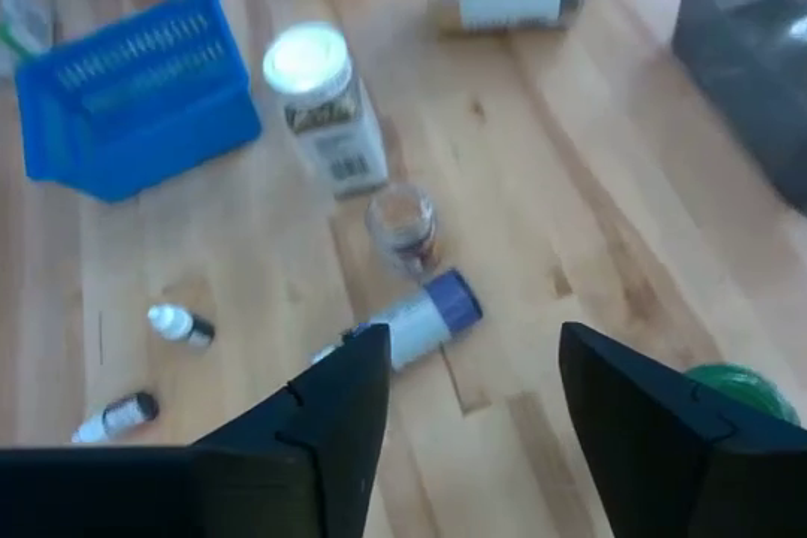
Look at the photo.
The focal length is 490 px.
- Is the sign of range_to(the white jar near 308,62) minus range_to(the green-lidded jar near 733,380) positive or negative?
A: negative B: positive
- B: positive
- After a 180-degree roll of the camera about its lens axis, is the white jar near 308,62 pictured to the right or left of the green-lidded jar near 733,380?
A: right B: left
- A: right
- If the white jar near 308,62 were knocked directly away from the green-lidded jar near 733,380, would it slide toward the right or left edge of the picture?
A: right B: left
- B: left
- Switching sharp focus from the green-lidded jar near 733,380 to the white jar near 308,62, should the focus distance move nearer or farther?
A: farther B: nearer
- A: farther
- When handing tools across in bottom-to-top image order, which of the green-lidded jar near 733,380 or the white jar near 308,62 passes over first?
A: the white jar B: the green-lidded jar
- B: the green-lidded jar
